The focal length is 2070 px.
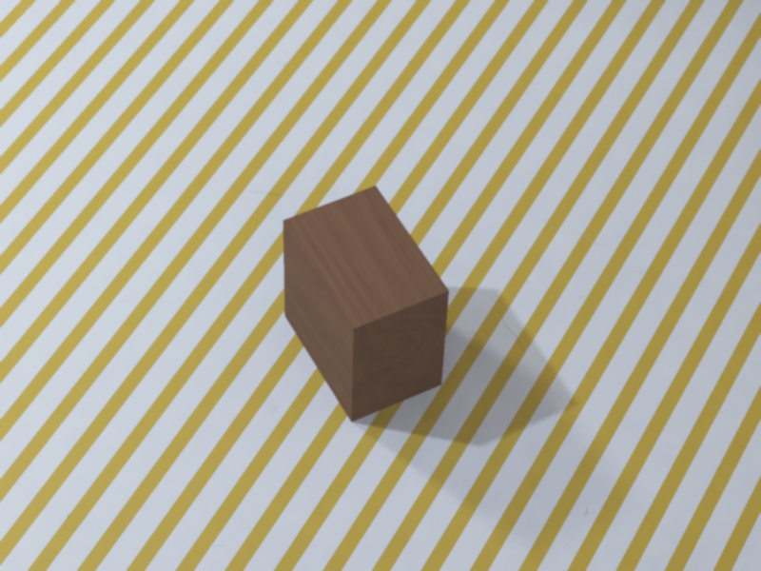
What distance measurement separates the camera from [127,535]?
55.1 centimetres

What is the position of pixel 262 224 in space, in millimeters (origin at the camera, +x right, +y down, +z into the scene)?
(-36, -18, 621)

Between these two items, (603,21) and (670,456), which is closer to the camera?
(670,456)

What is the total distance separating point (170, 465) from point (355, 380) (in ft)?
0.18

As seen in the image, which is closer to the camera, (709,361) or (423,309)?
(423,309)

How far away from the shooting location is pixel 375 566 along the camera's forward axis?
0.55m

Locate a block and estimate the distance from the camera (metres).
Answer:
[364,302], 0.549 metres

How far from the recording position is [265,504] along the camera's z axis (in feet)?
1.83

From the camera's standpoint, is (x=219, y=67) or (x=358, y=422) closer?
(x=358, y=422)

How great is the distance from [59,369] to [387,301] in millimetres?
101

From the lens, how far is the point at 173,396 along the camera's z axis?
580 millimetres

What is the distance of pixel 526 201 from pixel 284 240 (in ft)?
0.30

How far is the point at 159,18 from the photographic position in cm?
67.6

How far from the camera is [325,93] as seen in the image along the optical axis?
0.66 metres

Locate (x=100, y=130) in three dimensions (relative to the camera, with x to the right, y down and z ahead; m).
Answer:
(-0.087, -0.048, 0.644)

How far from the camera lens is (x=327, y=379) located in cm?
58.2

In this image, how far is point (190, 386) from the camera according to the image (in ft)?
1.91
